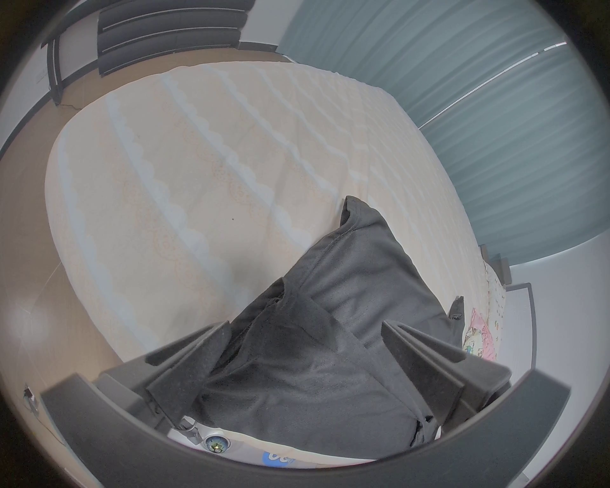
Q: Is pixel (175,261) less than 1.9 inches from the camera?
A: no
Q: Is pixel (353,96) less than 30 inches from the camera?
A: yes
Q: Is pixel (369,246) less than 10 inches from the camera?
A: yes
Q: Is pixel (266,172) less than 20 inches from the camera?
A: yes
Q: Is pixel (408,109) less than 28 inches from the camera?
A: no
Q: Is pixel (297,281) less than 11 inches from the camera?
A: yes
